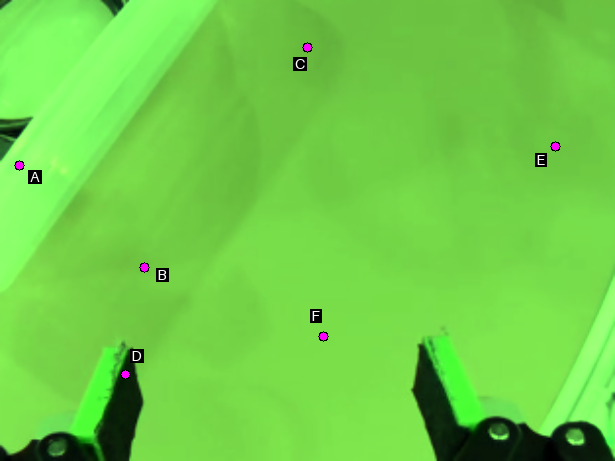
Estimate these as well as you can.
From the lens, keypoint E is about 36.6 cm away.
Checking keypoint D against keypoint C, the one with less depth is keypoint D.
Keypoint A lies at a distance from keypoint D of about 15.3 cm.
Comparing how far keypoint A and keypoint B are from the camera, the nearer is keypoint A.
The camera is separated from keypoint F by 32.5 cm.
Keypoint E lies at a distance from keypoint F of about 23.7 cm.
